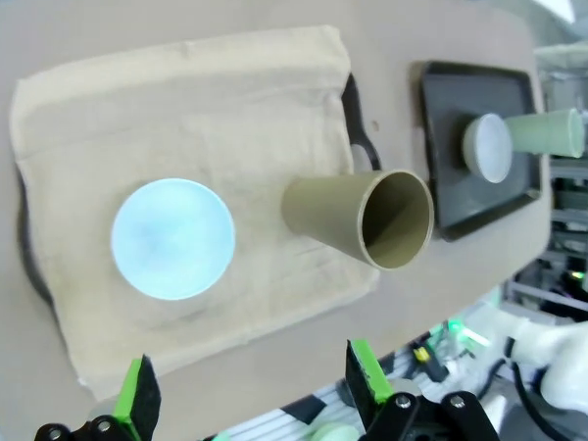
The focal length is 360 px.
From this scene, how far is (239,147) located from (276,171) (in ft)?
0.171

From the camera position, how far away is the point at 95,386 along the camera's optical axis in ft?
1.111

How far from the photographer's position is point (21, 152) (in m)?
0.266

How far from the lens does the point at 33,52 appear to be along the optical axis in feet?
0.895

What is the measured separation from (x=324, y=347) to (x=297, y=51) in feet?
1.285

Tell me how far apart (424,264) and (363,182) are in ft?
1.069

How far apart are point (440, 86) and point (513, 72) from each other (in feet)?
0.800

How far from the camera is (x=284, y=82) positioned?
38.4 cm

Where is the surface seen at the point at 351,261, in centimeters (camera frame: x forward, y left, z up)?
(45.4, -7.4, -5.2)

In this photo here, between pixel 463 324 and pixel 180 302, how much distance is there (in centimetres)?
75.9

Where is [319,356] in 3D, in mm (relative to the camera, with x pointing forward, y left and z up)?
(477, -38, -191)

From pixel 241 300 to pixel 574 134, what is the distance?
653 millimetres

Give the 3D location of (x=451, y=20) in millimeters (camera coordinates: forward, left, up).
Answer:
(526, -284, 361)

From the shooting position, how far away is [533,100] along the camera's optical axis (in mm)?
638

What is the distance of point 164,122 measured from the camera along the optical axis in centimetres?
34.1

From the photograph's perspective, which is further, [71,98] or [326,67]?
[326,67]

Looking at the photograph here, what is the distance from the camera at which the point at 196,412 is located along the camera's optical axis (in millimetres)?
402

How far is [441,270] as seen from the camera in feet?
1.871

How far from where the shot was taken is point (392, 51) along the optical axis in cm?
47.2

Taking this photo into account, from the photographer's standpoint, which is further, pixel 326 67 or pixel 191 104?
pixel 326 67

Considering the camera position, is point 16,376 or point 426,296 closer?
point 16,376
